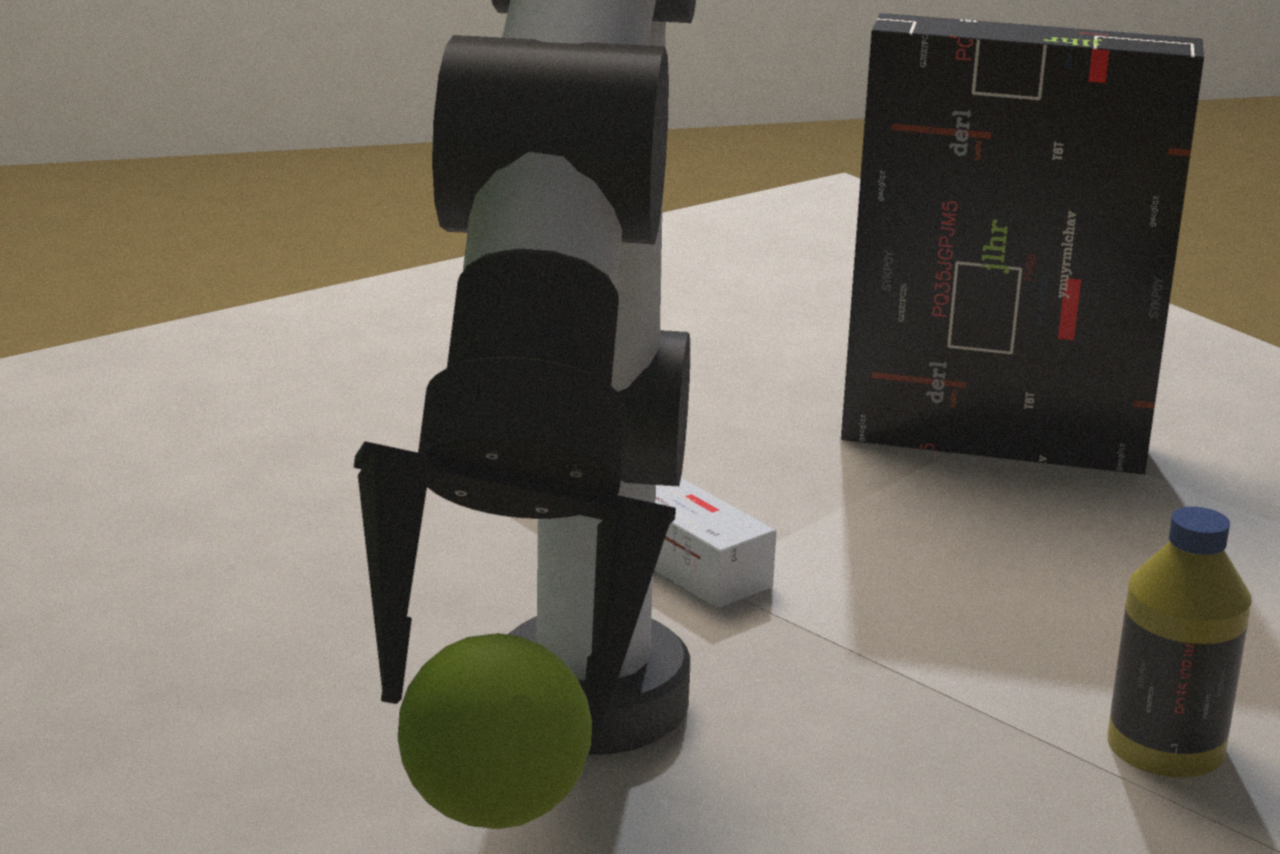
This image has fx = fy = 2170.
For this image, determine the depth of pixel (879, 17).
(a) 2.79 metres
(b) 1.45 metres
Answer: (b)
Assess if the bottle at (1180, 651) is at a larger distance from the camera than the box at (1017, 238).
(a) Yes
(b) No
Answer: (b)
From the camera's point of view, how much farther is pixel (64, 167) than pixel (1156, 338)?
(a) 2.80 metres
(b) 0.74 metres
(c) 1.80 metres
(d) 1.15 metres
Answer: (a)
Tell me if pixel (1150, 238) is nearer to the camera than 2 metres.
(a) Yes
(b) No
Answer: (a)
